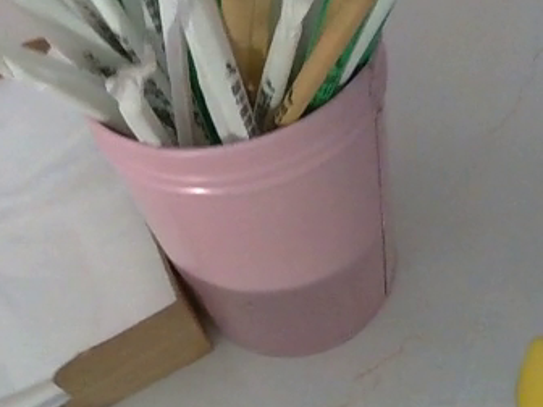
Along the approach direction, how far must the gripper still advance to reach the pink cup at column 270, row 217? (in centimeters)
Along where the gripper points, the separation between its tips and the pink cup at column 270, row 217 is 10.1 cm.
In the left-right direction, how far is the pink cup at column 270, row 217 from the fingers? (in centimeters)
The arm's lateral step to align the jaws with the pink cup at column 270, row 217 is 2.2 cm right.
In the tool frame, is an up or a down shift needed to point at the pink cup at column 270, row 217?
In the end effector's frame, pointing straight at the pink cup at column 270, row 217 requires the gripper to move down.
